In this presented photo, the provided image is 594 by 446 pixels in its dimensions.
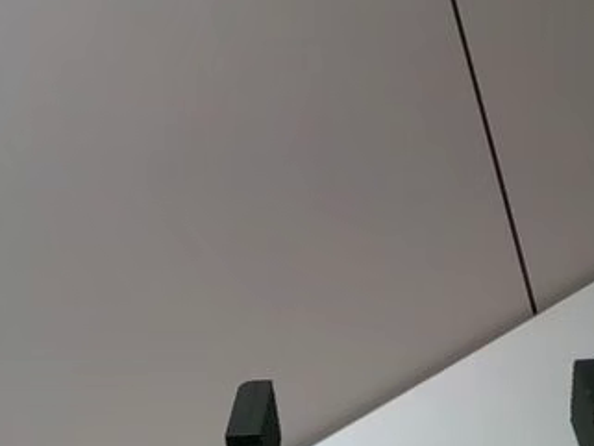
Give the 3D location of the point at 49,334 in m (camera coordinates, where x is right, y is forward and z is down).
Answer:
(-0.147, 0.469, 0.065)

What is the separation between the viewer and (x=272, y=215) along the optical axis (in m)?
0.499

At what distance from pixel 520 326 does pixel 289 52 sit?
0.284 m

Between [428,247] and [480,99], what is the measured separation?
0.118 metres

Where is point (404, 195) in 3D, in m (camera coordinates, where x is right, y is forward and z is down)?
(0.079, 0.528, -0.020)

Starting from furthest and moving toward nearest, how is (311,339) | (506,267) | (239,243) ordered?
(506,267)
(311,339)
(239,243)

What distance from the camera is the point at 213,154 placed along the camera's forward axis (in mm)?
475

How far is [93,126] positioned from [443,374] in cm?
30.4

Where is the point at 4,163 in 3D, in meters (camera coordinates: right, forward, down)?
(-0.166, 0.438, -0.035)

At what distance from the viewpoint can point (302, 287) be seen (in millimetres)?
519

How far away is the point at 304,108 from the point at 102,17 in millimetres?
137

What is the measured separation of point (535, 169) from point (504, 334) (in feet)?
0.446

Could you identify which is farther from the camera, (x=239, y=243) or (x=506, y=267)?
(x=506, y=267)

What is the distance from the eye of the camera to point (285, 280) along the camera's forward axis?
1.684 ft

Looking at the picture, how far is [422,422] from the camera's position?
0.511m

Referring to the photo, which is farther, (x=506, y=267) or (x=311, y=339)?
(x=506, y=267)

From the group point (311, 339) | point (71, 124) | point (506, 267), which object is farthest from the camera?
point (506, 267)

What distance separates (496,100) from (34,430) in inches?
15.00

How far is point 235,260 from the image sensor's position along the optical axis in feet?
1.631

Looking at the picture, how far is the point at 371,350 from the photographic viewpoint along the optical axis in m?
0.548

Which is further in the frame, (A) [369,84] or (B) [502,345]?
(B) [502,345]

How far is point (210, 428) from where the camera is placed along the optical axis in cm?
51.9

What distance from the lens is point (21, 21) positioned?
1.381 ft
